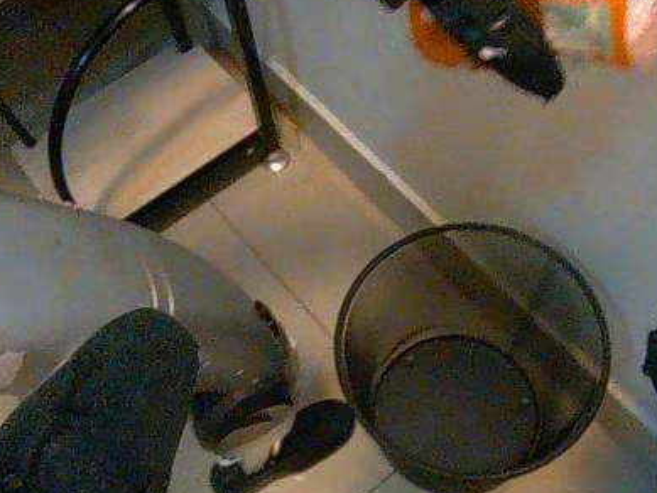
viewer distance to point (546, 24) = 23 centimetres
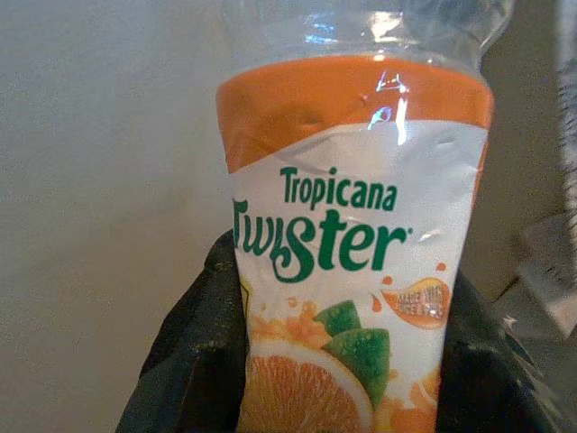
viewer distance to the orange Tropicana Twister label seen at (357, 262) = 6 centimetres
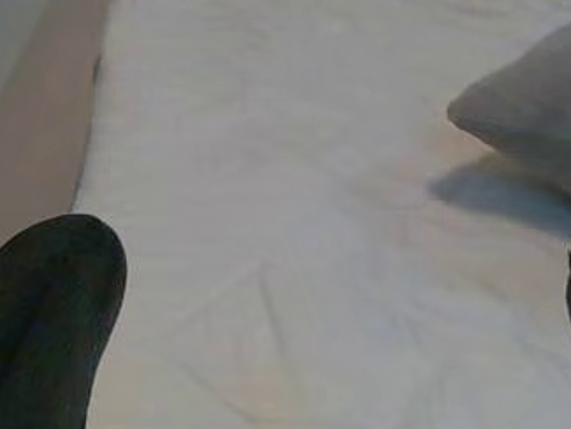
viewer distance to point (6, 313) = 7 centimetres
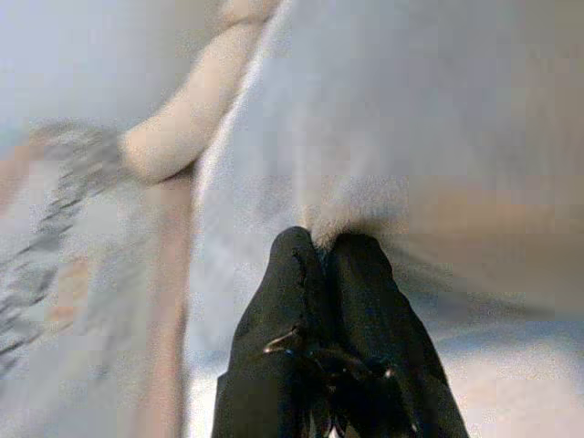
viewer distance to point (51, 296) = 64 centimetres
